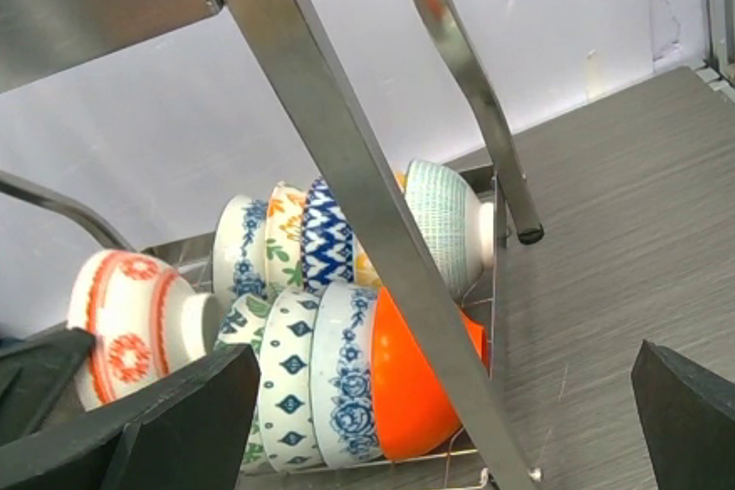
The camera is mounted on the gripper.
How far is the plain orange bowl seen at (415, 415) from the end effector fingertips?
21.8cm
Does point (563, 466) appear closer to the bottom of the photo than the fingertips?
yes
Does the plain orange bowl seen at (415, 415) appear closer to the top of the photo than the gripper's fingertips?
no
